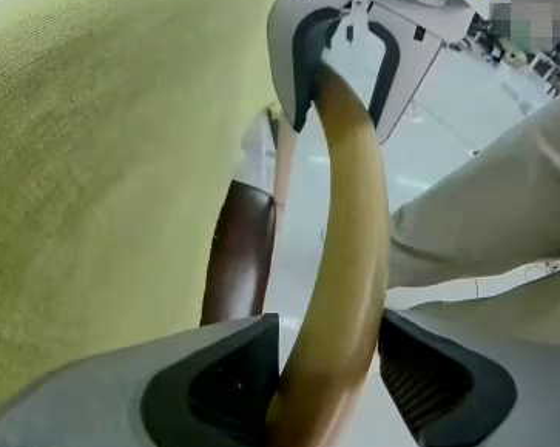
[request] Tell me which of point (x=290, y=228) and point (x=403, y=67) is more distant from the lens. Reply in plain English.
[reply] Between point (x=290, y=228) and point (x=403, y=67), the object deeper in the scene is point (x=290, y=228).
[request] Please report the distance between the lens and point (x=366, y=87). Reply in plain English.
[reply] The z-distance from the camera to point (x=366, y=87) is 147.5 cm.
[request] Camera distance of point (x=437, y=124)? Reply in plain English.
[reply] Seen from the camera, point (x=437, y=124) lies at a depth of 133.7 cm.
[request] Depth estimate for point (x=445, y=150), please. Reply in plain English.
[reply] Point (x=445, y=150) is at a depth of 121.5 cm.
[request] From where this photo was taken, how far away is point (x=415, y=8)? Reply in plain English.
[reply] Point (x=415, y=8) lies at roughly 8.5 cm from the camera.
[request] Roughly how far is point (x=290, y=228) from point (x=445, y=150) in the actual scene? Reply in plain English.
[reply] As the crow flies, point (x=290, y=228) to point (x=445, y=150) is 115.9 cm.
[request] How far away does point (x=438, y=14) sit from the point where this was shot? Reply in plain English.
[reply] The range from the camera to point (x=438, y=14) is 8.2 cm.
